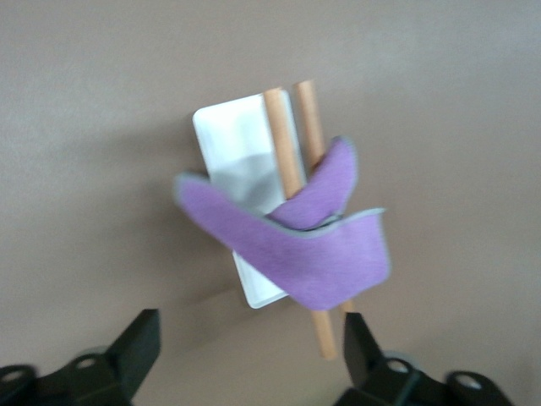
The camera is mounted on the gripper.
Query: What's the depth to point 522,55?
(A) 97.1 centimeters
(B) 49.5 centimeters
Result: (B) 49.5 centimeters
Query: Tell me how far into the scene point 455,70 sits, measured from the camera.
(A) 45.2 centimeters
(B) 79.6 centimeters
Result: (A) 45.2 centimeters
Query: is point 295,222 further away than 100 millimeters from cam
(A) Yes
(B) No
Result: (A) Yes
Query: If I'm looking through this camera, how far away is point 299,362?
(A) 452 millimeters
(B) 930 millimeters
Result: (A) 452 millimeters
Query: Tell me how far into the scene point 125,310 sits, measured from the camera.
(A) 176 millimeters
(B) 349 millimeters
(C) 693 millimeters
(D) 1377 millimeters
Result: (B) 349 millimeters
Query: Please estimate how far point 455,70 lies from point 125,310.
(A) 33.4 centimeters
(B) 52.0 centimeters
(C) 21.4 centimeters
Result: (B) 52.0 centimeters
